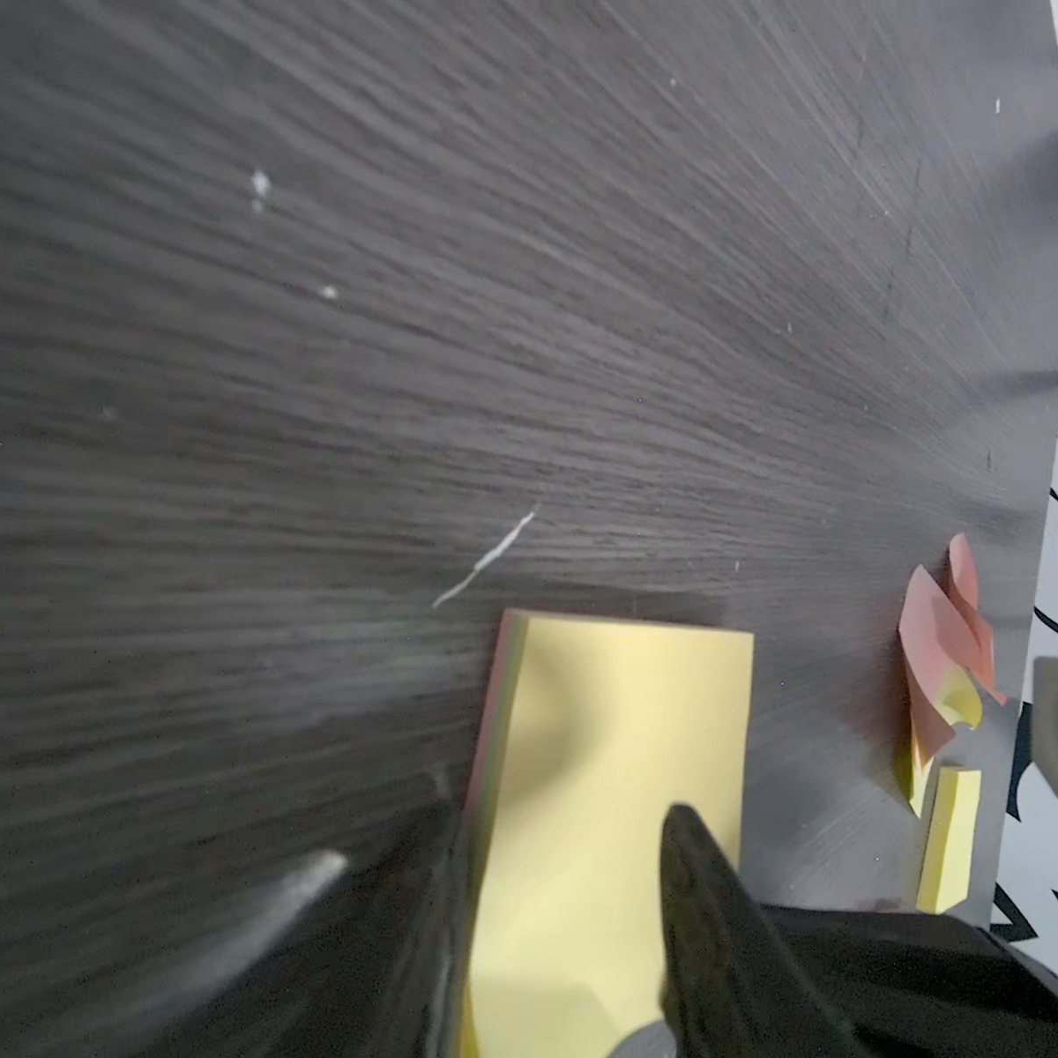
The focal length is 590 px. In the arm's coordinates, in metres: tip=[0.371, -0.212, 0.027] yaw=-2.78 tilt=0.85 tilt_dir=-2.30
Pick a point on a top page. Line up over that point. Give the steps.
Top page: pixel (603, 733)
Going straight down, the gripper lands at: (542, 838)
Offset right in the image ≈ 0.015 m
Offset up in the image ≈ 0.011 m
Image right, in the arm's axes = (cos(yaw), sin(yaw)) = (cos(-2.78), sin(-2.78)) = (-0.935, -0.354)
Image up, in the arm's axes = (-sin(yaw), cos(yaw)) = (0.354, -0.935)
Move = offset right × image right + offset up × image up = 0.015 × (-0.935, -0.354) + 0.011 × (0.354, -0.935) = (-0.010, -0.016) m
Target = tip + move = (0.371, -0.212) + (-0.010, -0.016) = (0.361, -0.228) m
Distance to move = √((-0.010)² + (-0.016)²) = 0.019 m
Lined up already (within 0.02 m)? 0.019 < 0.02, so yes
